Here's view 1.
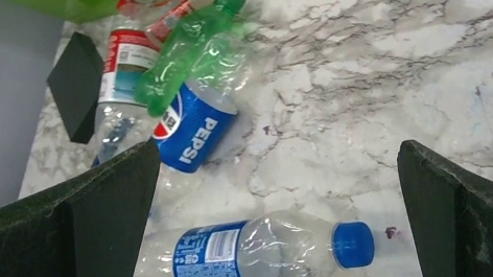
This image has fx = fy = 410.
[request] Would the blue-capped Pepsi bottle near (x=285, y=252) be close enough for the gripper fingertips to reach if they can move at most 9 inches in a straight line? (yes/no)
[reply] Yes.
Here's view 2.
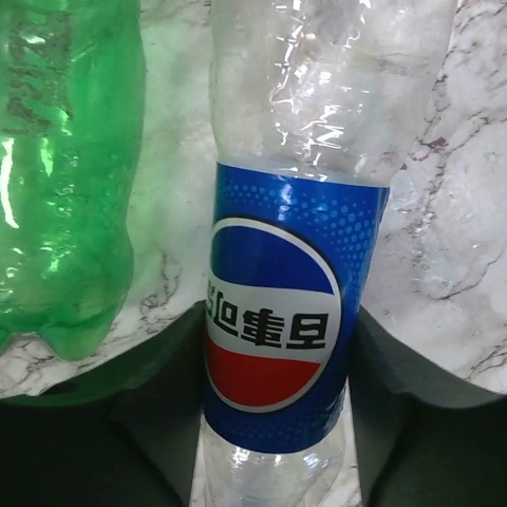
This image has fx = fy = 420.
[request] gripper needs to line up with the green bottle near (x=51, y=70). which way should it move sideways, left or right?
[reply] Left.
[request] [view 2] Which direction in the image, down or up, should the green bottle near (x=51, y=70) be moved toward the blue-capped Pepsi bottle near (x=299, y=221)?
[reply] Down.
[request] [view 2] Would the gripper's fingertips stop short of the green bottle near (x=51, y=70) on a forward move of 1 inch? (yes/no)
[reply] No.
